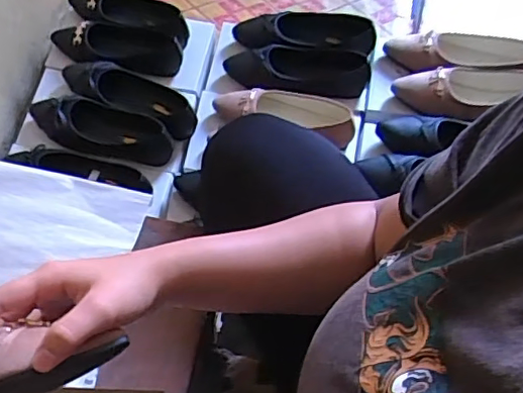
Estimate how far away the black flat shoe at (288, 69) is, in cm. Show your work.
Opposite edges: (223, 62), (370, 79)
Real size parallel to the image plane ≈ 25.8 cm
Size in the image = √((370 − 223)² + (79 − 62)²) = 148 px
Focal length ≈ 580 px
Depth = focal length × real size / size in the image = 580 × 25.8 / 148 = 101.1 cm
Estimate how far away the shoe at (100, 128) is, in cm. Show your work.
Opposite edges: (29, 110), (173, 153)
Real size parallel to the image plane ≈ 25.1 cm
Size in the image = √((173 − 29)² + (153 − 110)²) = 150 px
Depth = focal length × real size / size in the image = 580 × 25.1 / 150 = 97.1 cm
